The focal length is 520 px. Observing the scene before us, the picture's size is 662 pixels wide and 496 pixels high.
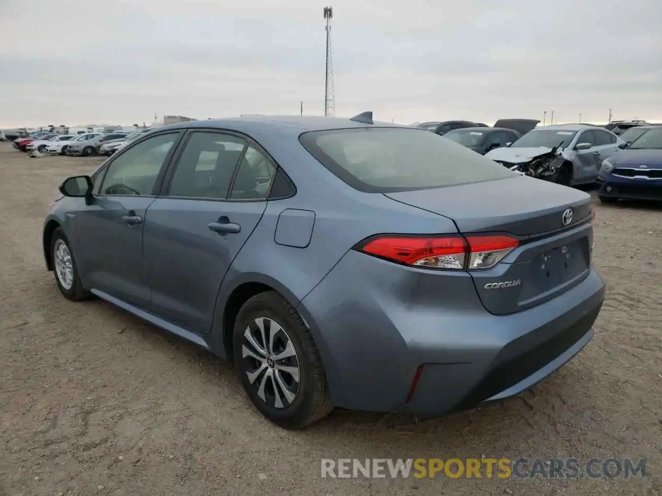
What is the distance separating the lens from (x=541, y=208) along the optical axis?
2.43 meters

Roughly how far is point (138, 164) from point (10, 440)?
2.03 metres

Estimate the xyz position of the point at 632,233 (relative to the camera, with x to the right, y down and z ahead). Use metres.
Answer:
(4.33, -0.21, 7.50)

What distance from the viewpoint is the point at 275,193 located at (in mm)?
2769

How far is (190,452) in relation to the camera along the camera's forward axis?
262cm

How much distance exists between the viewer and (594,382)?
3280 millimetres

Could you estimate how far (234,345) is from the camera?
2960 mm

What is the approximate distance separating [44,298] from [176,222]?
2459mm

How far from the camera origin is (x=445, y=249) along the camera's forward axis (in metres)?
2.18

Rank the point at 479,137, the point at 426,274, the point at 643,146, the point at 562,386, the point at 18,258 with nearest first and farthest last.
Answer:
the point at 426,274 < the point at 562,386 < the point at 18,258 < the point at 643,146 < the point at 479,137

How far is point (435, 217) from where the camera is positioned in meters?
2.22

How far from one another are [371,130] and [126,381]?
223cm

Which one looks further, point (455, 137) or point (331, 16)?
point (331, 16)

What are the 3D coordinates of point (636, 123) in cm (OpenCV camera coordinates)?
(1602, -652, 2740)

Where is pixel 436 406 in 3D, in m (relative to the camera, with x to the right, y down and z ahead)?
(0.46, 0.70, 2.31)

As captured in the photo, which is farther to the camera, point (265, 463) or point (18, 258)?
point (18, 258)

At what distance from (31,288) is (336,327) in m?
4.14

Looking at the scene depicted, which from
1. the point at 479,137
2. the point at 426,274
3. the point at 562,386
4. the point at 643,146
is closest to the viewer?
the point at 426,274

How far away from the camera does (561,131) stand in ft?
38.9

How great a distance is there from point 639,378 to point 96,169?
14.5 ft

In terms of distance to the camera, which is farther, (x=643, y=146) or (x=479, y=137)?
(x=479, y=137)

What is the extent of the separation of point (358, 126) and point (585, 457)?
2209mm

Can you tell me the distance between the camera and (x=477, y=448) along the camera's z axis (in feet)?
8.75
